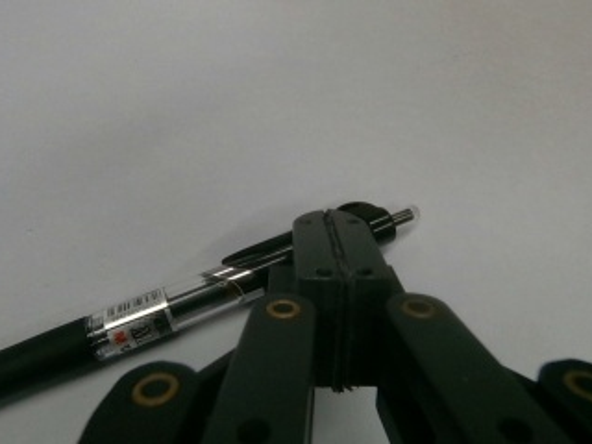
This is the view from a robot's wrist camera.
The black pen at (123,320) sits 0.10 m from the camera.
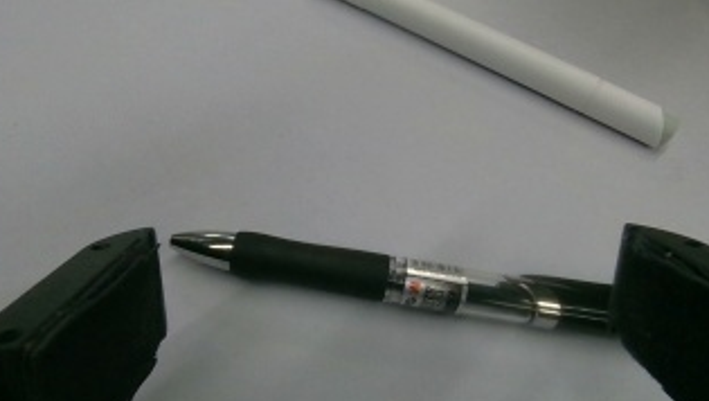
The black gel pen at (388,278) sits 0.12 m from the camera.
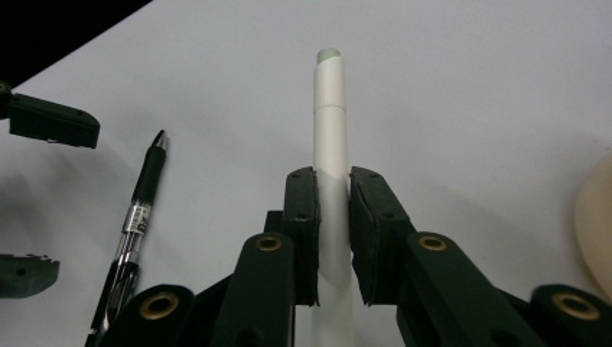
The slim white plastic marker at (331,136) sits 0.10 m from the camera.
